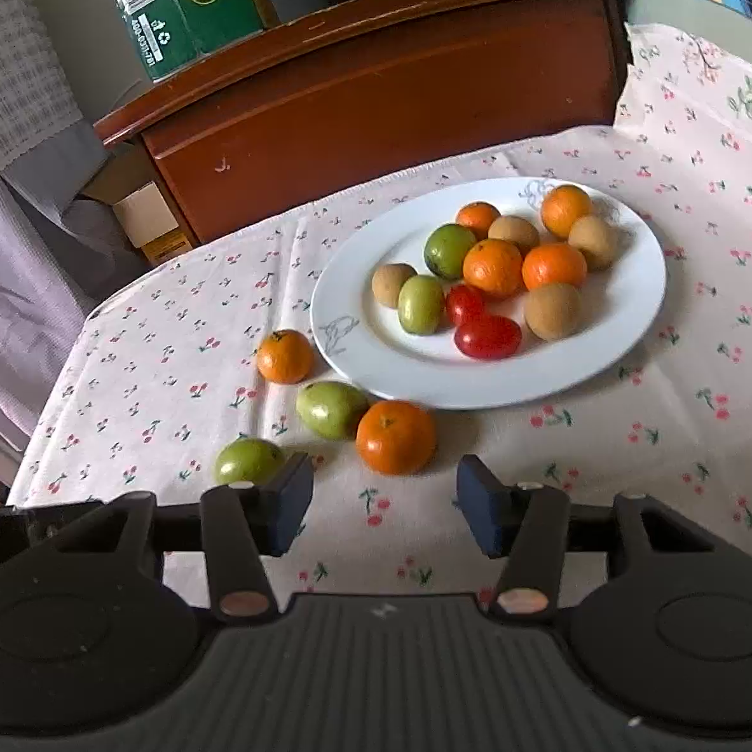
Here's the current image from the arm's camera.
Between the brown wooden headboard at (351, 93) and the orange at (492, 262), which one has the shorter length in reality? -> the orange
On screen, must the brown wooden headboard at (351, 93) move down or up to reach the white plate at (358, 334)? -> down
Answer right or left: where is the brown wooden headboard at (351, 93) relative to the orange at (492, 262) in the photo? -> left
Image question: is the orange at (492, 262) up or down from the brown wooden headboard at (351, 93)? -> down
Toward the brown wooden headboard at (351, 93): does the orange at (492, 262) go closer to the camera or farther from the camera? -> farther
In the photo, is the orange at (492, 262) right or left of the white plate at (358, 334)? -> right
